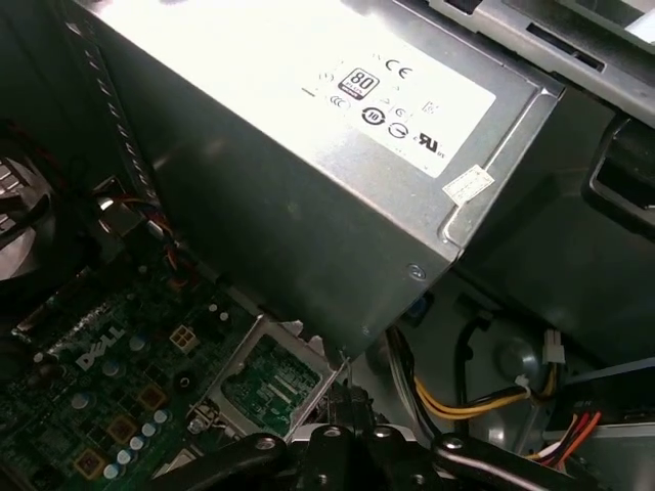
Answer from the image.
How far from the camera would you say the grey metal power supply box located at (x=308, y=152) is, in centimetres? 10.7 cm
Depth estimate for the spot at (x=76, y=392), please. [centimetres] 19.9 cm
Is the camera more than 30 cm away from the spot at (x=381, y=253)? No
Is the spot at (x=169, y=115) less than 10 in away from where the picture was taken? Yes
